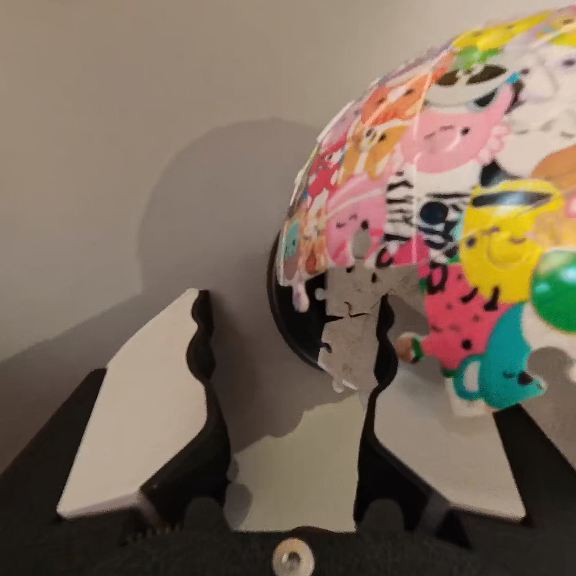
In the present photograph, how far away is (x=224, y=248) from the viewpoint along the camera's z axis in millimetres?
149

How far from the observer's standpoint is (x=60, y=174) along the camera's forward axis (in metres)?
0.13

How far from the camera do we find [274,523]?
154mm

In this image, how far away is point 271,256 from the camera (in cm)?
15.6

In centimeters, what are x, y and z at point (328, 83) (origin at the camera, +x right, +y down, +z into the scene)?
(1.9, -9.3, 17.0)

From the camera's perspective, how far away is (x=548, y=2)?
23.4cm

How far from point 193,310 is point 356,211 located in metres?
0.07

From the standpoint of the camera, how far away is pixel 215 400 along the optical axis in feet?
0.26

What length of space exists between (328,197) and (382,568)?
0.07 meters

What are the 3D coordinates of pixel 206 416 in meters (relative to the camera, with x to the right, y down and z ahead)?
(-0.018, 0.028, 0.073)

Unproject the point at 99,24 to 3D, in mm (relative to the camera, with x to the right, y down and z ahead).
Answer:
(-66, -91, 133)

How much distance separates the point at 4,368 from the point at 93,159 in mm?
79

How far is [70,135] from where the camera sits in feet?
0.42

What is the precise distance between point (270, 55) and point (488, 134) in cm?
13.1

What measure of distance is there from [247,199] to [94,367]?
3.56 inches

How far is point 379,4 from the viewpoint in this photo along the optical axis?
0.18 m

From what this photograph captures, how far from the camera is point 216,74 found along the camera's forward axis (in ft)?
0.49

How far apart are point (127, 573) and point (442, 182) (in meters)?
0.07
